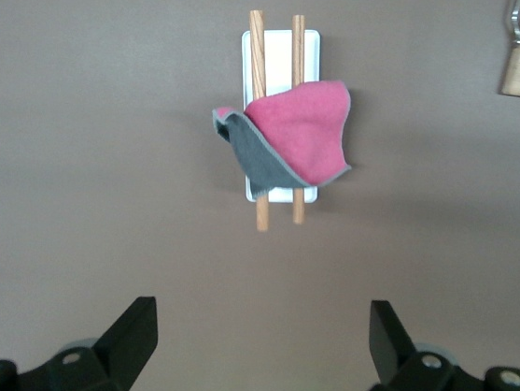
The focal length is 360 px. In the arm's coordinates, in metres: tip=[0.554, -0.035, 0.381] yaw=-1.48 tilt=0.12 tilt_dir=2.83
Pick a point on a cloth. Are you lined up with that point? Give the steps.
Cloth: pixel (303, 132)
Spot straight below the gripper: (292, 173)
Error right in the image ~ 0.017 m
Error up in the image ~ 0.067 m
Image right, in the arm's axes = (cos(yaw), sin(yaw)) = (cos(-1.48), sin(-1.48)) = (0.091, -0.996)
Image up, in the arm's axes = (-sin(yaw), cos(yaw)) = (0.996, 0.091)
Move = error right * image right + error up * image up = 0.017 * (0.091, -0.996) + 0.067 * (0.996, 0.091) = (0.068, -0.011) m
Goal = tip + move = (0.554, -0.035) + (0.068, -0.011) = (0.622, -0.046) m
Distance to move = sqrt(0.068**2 + (-0.011)**2) = 0.069 m
Lined up (within 0.02 m)? 0.069 >= 0.02, so no
